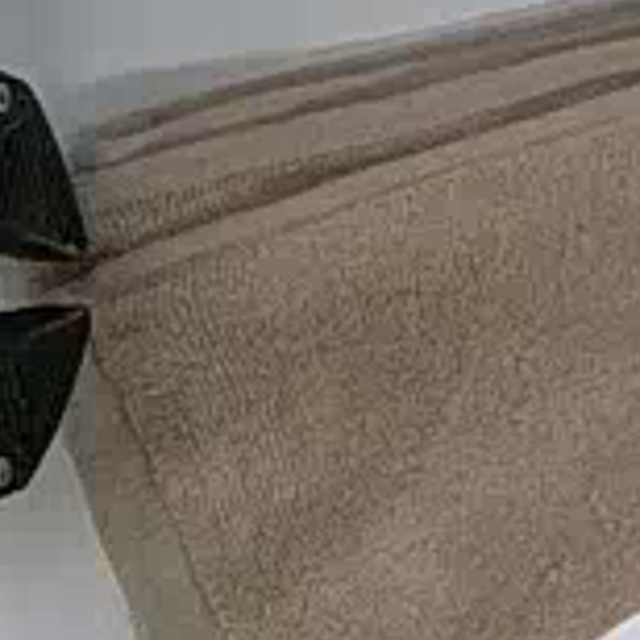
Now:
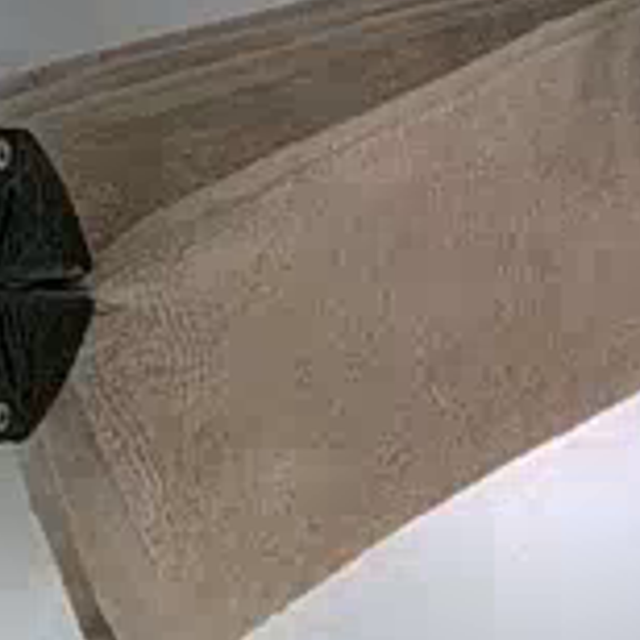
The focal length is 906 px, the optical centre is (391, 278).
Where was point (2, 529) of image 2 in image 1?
[77, 635]
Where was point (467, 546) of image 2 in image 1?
out of view
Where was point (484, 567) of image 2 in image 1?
out of view
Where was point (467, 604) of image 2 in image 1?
out of view
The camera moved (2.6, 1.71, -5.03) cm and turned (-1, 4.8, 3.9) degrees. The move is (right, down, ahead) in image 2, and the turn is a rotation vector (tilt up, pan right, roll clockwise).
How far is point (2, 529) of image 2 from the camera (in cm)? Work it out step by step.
Match in image 1: (77, 635)
Lens distortion: small
Corrected for the turn = (77, 635) rotated by (1, -4.8, -3.9) degrees = (17, 652)
Disparity in y = 652 - 529 = 123 px
Pixels from centre = 652 - 278 = 374 px
Depth = (focal length * move down - pixels from centre * move ahead) / disparity = (906 * 1.71 - 374 * (-5.03)) / 123 = (1549.26 - (-1881.22)) / 123 = 3430.48 / 123 = 27.9 cm
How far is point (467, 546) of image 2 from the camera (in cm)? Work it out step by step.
Match in image 1: out of view, so can't triangulate
Estimated depth: about 37.2 cm
